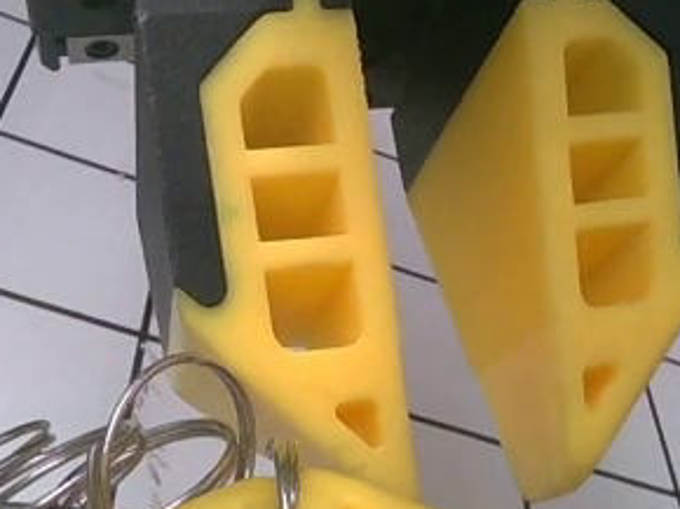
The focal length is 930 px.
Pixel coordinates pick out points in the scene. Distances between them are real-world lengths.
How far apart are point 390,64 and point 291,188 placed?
59mm

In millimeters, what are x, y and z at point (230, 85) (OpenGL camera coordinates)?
(-13, 20, -106)

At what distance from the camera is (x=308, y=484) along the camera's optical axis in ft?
0.289

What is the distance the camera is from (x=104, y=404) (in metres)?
0.393

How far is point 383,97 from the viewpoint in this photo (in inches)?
6.58

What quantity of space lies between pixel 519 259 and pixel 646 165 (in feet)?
0.066

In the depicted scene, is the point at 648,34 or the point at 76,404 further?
the point at 76,404

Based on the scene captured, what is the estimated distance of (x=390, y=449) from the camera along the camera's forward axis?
10.9 cm

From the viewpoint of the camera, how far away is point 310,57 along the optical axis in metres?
0.108

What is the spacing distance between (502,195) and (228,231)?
0.043 m

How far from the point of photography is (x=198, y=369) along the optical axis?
4.37 inches

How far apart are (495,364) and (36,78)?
433 millimetres

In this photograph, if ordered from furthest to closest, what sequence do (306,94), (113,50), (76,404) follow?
(76,404) > (113,50) > (306,94)

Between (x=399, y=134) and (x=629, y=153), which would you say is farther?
(x=399, y=134)

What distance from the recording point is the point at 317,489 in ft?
0.285

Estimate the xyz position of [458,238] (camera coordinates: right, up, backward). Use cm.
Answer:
(1.8, 0.3, -14.5)

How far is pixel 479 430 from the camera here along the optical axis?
1.584 feet

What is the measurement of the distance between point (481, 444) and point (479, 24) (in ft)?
1.220

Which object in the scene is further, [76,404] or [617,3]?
[76,404]

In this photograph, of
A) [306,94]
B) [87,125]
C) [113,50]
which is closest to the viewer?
[306,94]

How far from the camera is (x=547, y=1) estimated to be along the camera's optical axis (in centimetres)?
11.8

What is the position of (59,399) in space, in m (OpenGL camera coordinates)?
(-0.117, -0.060, -0.384)
